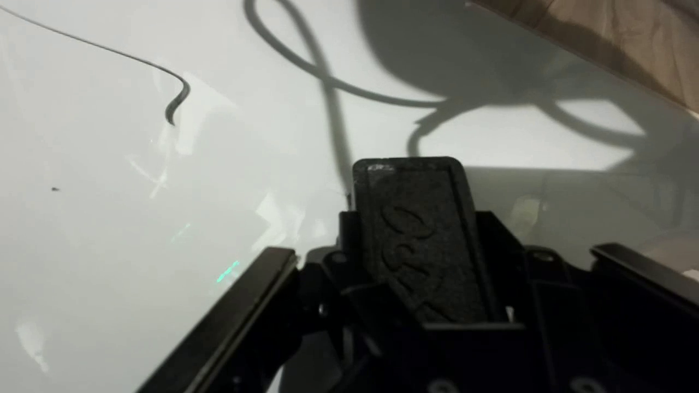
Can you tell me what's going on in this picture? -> A black gripper is around a dark rectangular block with markings on its face, above a glossy white surface with shadows across it and a bit of wood-look surface in the top right corner.
Looking at this photo, what's the depth of the spot at (473, 327)? -> 9.7 centimeters
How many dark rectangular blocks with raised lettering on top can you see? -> There is one.
